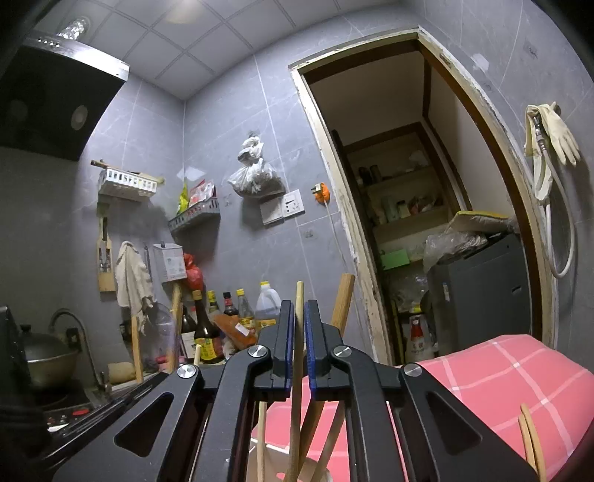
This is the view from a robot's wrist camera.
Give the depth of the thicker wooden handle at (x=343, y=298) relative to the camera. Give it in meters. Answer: 0.116
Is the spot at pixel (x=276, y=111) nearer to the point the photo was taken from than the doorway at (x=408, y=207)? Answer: yes
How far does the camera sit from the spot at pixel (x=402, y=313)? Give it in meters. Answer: 1.678
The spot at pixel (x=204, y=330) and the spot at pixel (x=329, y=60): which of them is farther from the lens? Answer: spot at pixel (x=329, y=60)
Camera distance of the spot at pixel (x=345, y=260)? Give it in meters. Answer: 0.740
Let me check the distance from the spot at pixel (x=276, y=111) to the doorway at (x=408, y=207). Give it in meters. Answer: 1.458
